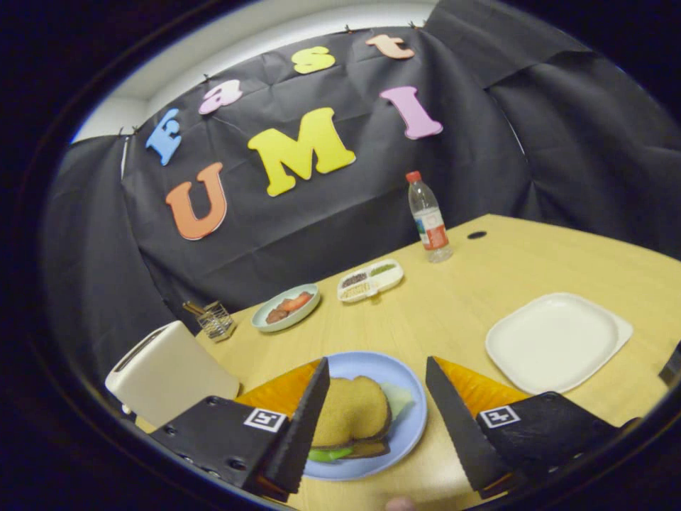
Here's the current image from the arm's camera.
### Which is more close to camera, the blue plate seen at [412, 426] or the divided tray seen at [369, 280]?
The blue plate

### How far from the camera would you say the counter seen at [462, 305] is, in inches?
11.6 inches

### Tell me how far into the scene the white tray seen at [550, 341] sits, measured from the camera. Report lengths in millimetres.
137 millimetres

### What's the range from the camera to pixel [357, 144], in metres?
0.761 metres

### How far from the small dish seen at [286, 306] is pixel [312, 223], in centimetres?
37.7 centimetres

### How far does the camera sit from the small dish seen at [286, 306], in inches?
22.3 inches

